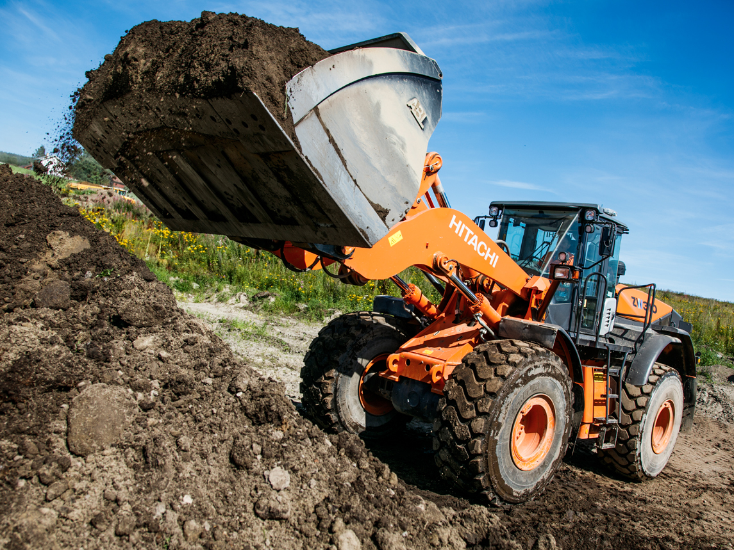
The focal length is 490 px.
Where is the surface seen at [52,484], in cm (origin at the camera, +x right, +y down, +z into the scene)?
(-167, 112, 270)

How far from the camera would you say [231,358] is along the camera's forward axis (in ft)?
12.6

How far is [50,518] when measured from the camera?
2.56 meters

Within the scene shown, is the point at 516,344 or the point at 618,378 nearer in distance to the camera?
the point at 516,344

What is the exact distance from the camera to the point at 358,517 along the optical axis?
3008 mm

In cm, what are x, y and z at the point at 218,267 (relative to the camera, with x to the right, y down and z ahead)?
(-386, -20, 1307)

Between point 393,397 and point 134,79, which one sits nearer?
point 134,79

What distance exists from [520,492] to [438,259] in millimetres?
1849

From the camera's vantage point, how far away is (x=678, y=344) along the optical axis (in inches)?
227

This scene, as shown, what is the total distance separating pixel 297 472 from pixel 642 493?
3576 mm

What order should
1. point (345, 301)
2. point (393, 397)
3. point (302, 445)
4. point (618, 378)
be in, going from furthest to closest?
point (345, 301)
point (618, 378)
point (393, 397)
point (302, 445)

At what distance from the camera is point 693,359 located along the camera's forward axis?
5852mm

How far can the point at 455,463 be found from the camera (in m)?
3.39

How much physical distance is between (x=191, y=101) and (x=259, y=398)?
6.59 feet

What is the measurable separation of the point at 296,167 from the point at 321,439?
6.35ft

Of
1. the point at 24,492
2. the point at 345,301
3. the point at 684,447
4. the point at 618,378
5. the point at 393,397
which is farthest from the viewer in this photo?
the point at 345,301

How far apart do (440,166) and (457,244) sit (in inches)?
24.8

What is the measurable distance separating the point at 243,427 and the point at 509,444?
74.6 inches

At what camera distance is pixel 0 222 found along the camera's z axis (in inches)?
163

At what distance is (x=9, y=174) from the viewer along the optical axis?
4603mm

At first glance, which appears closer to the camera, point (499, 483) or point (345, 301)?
point (499, 483)

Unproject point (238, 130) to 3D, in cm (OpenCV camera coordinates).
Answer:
(-70, -78, 271)

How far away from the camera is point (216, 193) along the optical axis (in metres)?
3.35
